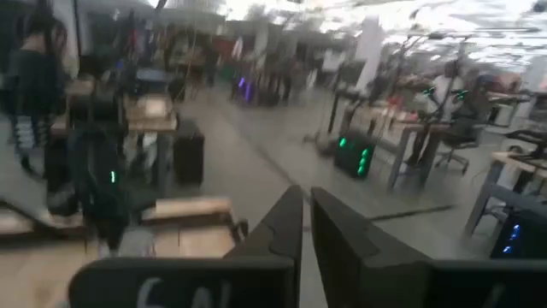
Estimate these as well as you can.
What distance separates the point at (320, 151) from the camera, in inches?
Its depth is about 171.0 in.
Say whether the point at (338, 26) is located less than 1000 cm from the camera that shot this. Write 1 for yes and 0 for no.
1
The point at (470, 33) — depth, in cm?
I'd say 375.7 cm.
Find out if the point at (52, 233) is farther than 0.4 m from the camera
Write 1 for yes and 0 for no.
1
